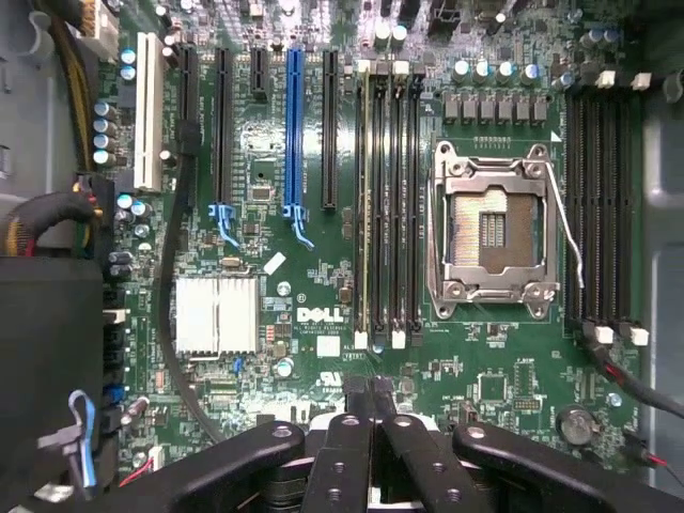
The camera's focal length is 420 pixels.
1. Guess how far pixel (662, 249) is from the lens. Measure in inches.
9.3
2. Guess how far pixel (654, 366) is from the lens. Measure in inches.
9.5
3. Guess how far pixel (500, 204) is from the lens. Measure in inches.
9.6
